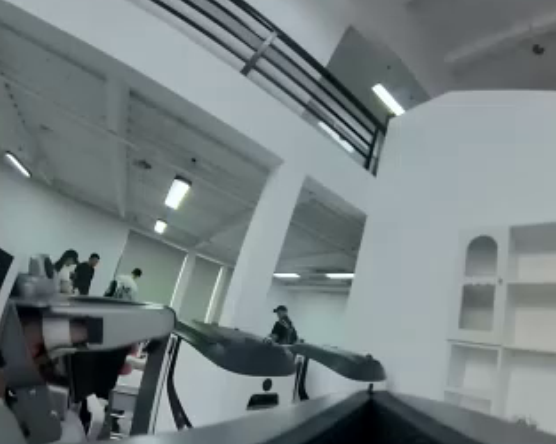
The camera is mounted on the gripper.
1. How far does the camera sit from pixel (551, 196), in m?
1.05
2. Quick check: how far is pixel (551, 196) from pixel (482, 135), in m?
0.86
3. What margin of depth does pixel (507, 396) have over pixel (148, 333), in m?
0.61
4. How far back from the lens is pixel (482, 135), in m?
1.71
